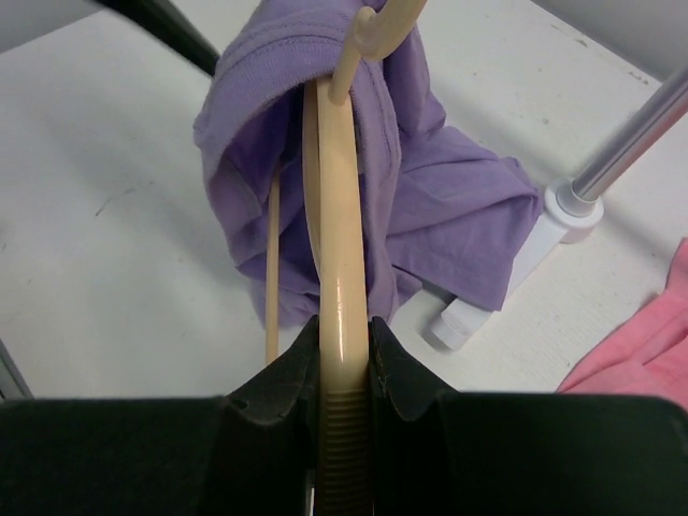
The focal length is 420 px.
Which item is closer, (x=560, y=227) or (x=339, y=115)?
(x=339, y=115)

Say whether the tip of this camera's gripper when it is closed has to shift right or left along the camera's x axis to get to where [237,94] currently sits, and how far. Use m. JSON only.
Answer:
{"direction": "left", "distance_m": 0.035}

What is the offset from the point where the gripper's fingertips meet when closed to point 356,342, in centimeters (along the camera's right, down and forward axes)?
(0.4, -0.3, -4.2)

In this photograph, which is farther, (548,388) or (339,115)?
(548,388)

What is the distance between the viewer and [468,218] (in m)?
0.328

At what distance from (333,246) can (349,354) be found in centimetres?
3.0

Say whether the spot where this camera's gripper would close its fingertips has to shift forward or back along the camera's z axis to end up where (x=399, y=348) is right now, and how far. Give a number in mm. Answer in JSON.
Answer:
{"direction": "back", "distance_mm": 37}

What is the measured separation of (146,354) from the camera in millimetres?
336

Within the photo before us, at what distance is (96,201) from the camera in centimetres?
39.5

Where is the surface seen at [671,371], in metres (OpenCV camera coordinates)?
(0.259, 0.089, 0.337)

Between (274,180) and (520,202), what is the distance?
8.31 inches

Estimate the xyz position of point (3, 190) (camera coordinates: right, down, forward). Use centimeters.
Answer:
(-32.7, -6.6, 39.6)

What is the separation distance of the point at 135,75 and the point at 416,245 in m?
0.368

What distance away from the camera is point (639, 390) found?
1.031 feet

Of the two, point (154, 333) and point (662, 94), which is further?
point (154, 333)

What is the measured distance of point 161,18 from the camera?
13.5 centimetres

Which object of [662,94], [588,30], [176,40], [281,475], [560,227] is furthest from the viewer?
[588,30]

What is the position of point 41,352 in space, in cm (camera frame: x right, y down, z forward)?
(-24.5, 7.3, 33.3)

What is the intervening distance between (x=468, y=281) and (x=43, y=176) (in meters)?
0.408

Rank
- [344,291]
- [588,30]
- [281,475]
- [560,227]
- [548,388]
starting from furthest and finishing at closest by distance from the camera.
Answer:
1. [588,30]
2. [560,227]
3. [548,388]
4. [344,291]
5. [281,475]

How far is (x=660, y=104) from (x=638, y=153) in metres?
0.042

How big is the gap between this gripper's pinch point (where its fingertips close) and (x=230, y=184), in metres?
0.080

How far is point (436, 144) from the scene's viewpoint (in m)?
0.341

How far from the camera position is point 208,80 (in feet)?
1.533

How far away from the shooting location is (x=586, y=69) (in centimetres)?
49.9

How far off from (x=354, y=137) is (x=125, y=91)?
17.02 inches

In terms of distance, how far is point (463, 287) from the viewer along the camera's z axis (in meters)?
0.343
